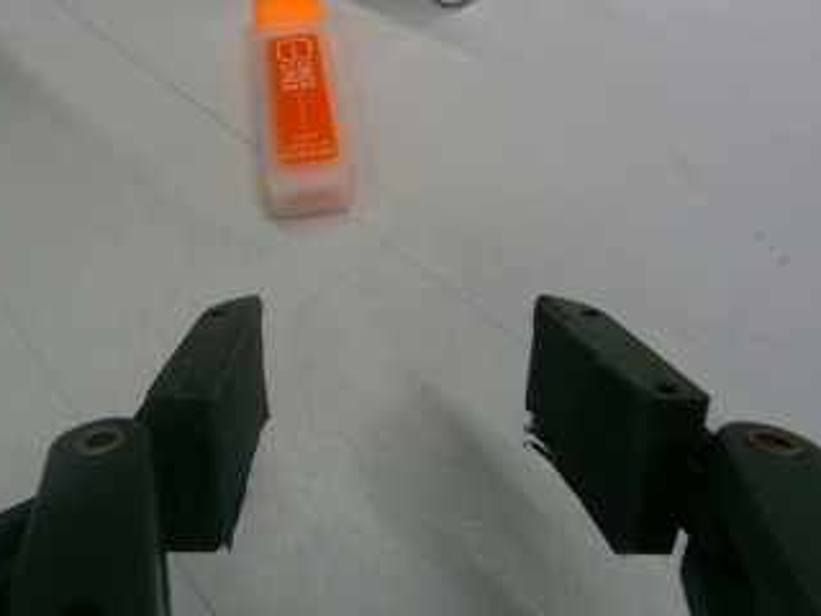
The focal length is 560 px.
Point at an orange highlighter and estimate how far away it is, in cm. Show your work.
Location: (306, 155)
Opposite edges: (260, 110), (334, 101)
Size in pixels = sqrt((334 - 260)^2 + (110 - 101)^2) = 75 px
Actual size ≈ 2.4 cm
Distance = focal length * actual size / size in pixels = 560 * 2.4 / 75 = 17.9 cm
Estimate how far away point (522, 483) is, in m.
0.12
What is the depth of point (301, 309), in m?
0.15
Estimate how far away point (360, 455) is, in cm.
12.8
